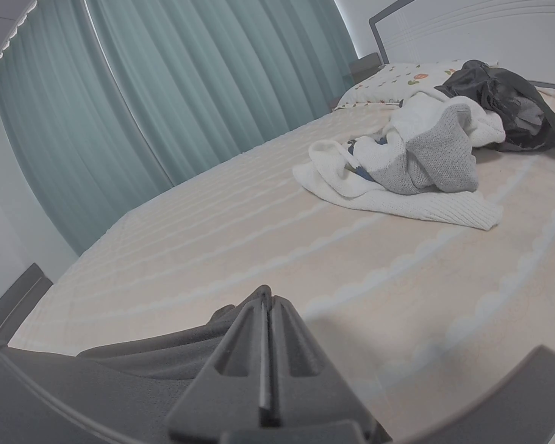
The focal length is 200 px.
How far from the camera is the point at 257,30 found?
95.9 cm

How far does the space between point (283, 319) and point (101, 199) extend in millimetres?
2018

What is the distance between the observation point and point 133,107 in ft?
3.429

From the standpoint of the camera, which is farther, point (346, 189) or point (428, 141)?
point (346, 189)

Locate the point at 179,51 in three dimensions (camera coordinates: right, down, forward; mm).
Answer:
(-654, -1135, 925)

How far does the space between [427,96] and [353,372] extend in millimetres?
378

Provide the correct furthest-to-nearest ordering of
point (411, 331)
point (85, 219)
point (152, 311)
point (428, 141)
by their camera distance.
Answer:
1. point (85, 219)
2. point (152, 311)
3. point (428, 141)
4. point (411, 331)

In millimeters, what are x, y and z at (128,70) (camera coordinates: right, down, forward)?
(-1042, -1043, 902)

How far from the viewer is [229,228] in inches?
14.34

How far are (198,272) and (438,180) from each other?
33.2 centimetres

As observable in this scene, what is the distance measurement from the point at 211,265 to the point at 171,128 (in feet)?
4.364

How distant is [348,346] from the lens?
0.134m

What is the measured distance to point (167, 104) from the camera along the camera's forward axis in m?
1.096

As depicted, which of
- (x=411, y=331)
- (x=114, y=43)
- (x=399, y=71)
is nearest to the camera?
(x=411, y=331)

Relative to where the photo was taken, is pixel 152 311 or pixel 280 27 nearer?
pixel 152 311

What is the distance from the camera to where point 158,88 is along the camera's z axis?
1.026m

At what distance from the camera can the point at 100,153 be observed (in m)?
1.146

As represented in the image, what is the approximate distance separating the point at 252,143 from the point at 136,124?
2.941 ft

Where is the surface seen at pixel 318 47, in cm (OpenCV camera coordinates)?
(33.1, -126.2, 110.5)

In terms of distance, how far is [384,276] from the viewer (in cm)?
16.7

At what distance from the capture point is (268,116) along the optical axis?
1.273m

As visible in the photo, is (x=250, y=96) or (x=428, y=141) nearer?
(x=428, y=141)

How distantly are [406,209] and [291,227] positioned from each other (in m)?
0.153
